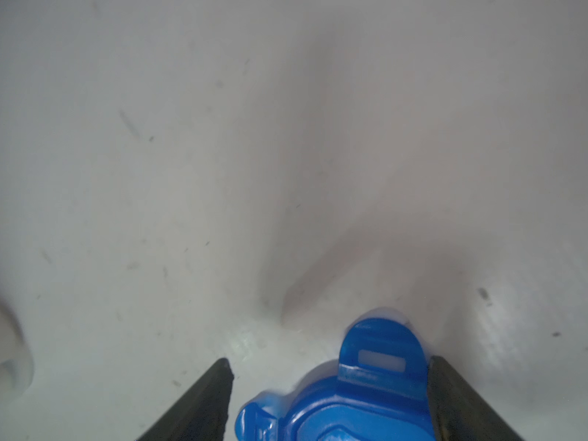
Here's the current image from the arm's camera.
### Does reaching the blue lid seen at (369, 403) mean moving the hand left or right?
right

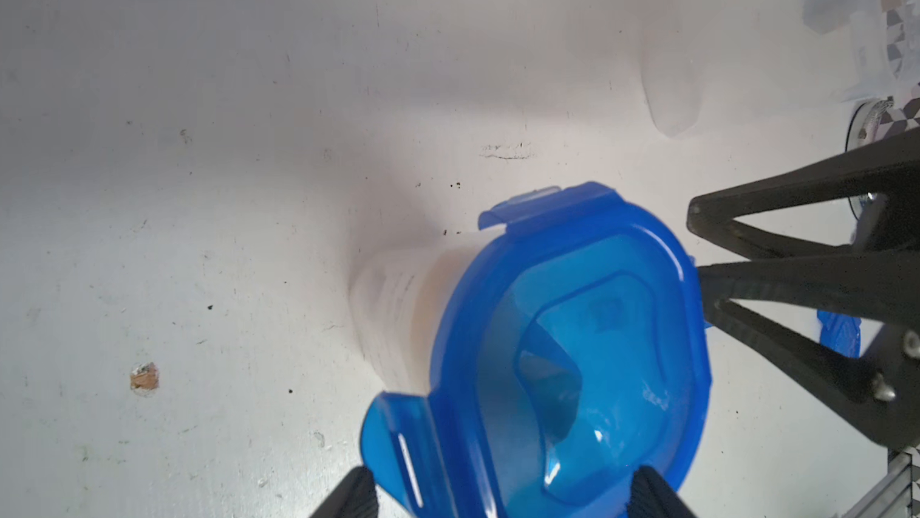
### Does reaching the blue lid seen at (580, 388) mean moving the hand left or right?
right

